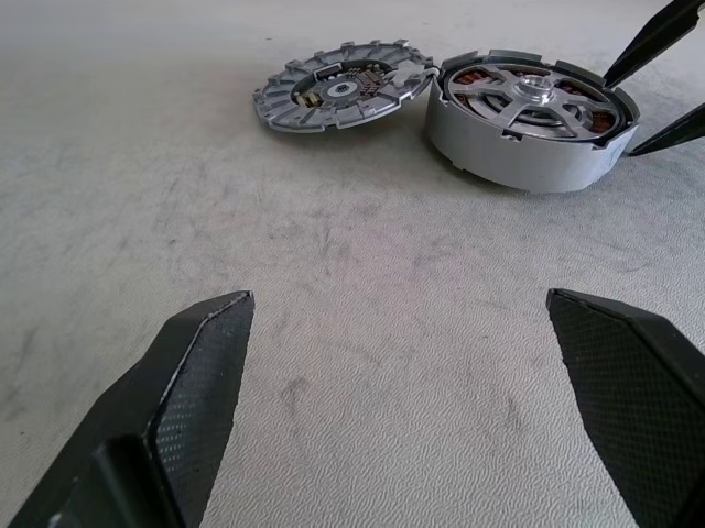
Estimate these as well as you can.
Estimate the distance from the camera to the flat grey notched disc located at (338, 86). Use centimetres. Reply in plain English. I'd estimate 22.9 centimeters.
How far is pixel (243, 135) from me, looking through this camera (centimetres)? Reply in plain English. Around 20.9 centimeters.
Please report the distance between the lens and pixel (451, 394). Use centimetres. Reply in plain English. 12.2 centimeters from the camera.
which is deeper pixel (387, 394) or pixel (552, 161)
Reply in plain English. Pixel (552, 161), by depth.
In this image, which is closer: pixel (236, 303) or pixel (539, 165)? Reply in plain English. It's pixel (236, 303).
How far back from the lens is pixel (604, 210) (centimetres)? Reply in plain English. 18.9 centimeters from the camera.
